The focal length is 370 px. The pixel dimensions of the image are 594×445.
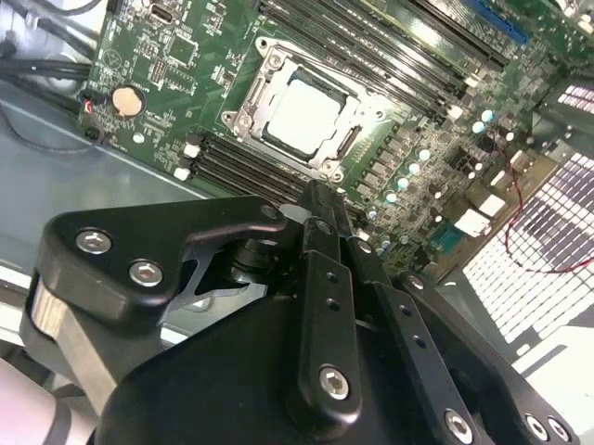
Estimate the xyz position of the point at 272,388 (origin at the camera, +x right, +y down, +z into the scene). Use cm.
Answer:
(-0.4, 3.0, 6.5)

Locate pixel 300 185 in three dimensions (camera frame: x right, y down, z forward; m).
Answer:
(0.004, -0.028, 0.293)

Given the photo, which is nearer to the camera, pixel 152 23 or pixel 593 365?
pixel 593 365

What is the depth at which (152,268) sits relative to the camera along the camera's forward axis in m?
0.072

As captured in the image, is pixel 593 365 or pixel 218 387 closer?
pixel 218 387

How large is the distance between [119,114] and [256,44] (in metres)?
0.113

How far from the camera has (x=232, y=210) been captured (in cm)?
10.4

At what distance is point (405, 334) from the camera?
8.3 centimetres

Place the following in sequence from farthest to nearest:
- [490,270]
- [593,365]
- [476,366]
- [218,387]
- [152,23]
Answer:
[490,270] → [152,23] → [593,365] → [476,366] → [218,387]

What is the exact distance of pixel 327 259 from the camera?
100 millimetres

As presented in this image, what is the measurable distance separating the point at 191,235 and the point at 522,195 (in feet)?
0.857

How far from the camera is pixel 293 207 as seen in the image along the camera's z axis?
136mm

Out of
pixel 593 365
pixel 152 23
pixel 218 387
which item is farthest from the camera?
pixel 152 23

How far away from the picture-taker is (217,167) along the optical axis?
0.937 ft

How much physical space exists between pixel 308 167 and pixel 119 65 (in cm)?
15.2

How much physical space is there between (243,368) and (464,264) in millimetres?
267

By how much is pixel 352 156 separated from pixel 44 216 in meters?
0.206

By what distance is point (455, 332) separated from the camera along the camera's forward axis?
9.9 cm

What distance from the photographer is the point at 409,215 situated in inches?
12.19

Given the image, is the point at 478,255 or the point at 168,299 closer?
the point at 168,299

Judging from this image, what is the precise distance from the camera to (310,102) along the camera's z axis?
25.5cm

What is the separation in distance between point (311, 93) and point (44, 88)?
202mm

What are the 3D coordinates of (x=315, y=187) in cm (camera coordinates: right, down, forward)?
(0.8, -1.4, 16.1)
